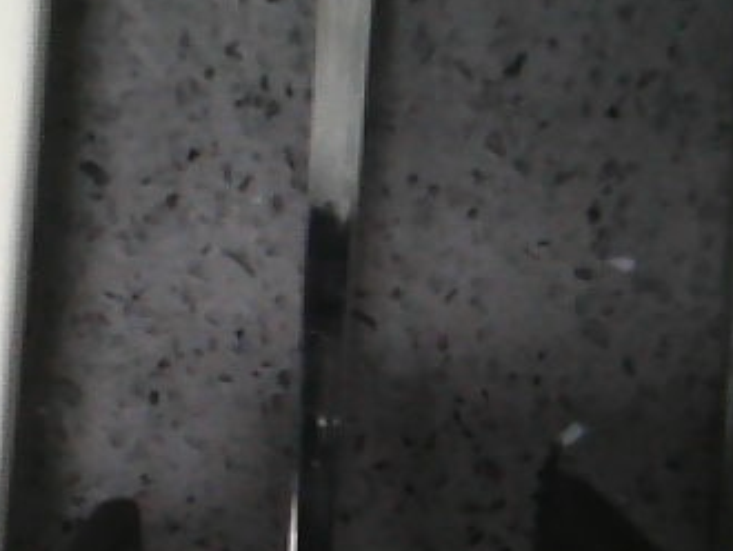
Measure how far point (429, 14) and point (36, 487) are from each other. I need it in centimetres. 8.7
distance from point (580, 207) to point (229, 272) (centimetres)? 5.0
Give me the depth of point (429, 14). I need it in centimetres. 15.5
Checking: how far is point (229, 272) from my camera right now (centimetres)? 15.4
